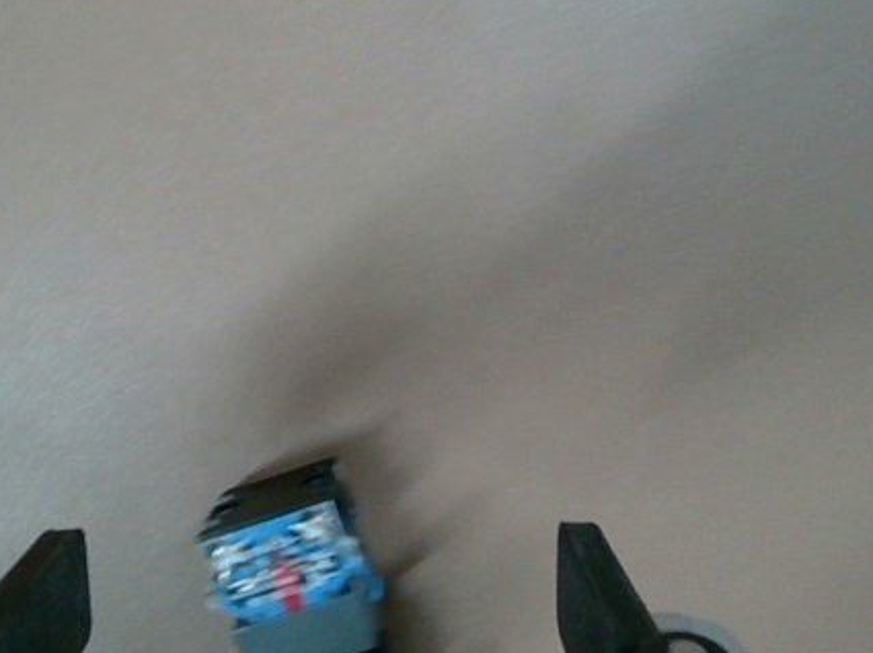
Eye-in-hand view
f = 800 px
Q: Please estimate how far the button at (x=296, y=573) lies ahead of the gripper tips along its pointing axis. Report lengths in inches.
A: About 0.8 in.
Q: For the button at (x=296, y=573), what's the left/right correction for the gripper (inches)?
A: Left by 0.3 in.
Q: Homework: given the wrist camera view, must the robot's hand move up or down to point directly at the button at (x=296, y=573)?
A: Down.
